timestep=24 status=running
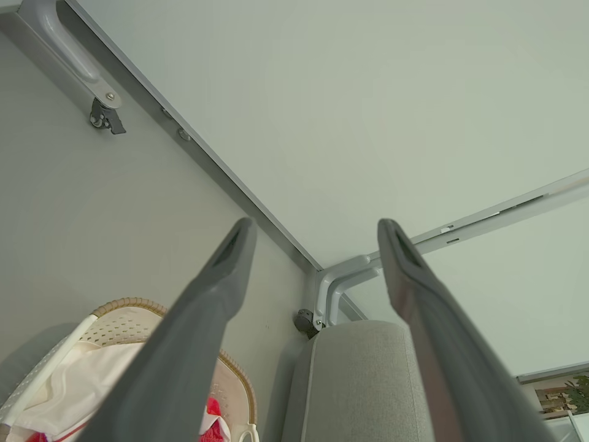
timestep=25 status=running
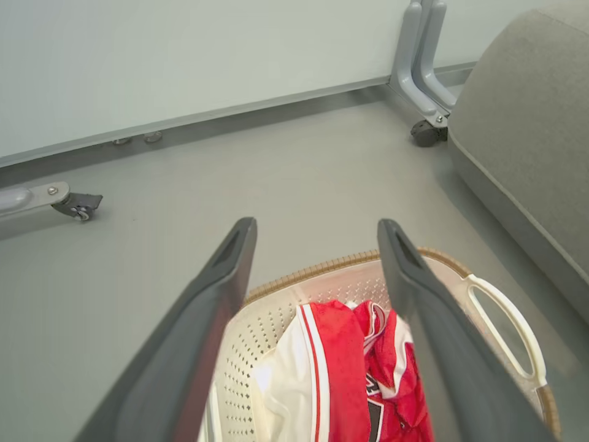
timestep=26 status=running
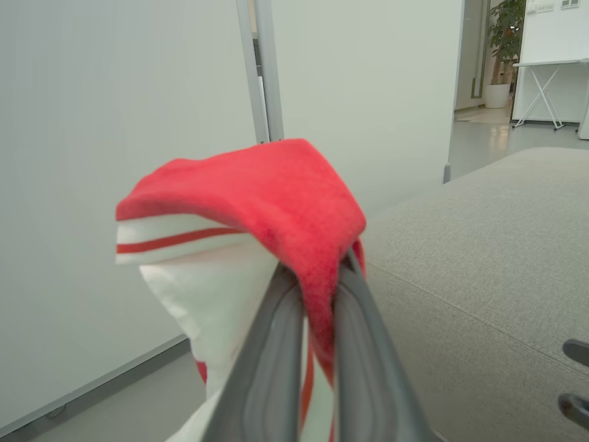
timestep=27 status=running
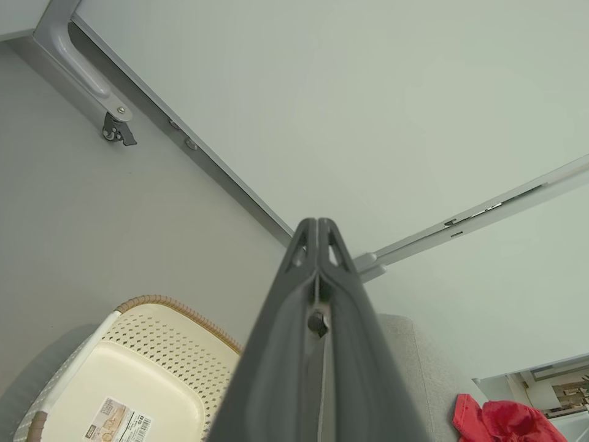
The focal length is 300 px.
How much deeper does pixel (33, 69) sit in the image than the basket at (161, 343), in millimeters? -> Roughly 83mm farther from the camera.
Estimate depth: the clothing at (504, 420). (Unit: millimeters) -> The clothing at (504, 420) sits about 518mm away.
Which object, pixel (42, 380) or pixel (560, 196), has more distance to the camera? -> Pixel (560, 196) is the farther one.
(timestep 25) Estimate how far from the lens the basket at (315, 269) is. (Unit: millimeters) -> The camera is 323mm from the basket at (315, 269).
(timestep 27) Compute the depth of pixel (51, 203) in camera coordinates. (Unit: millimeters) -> 505mm from the camera.
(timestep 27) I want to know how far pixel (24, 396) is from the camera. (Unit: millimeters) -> Close to 380mm.
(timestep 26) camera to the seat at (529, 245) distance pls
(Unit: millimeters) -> Approximately 448mm.
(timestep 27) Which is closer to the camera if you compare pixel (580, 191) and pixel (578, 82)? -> It looks like pixel (578, 82) is nearer.
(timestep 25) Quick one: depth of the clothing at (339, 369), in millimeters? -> Depth: 317mm.
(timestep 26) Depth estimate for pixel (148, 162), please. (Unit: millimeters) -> I'd estimate 614mm.
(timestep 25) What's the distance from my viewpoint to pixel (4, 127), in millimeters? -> 500mm.
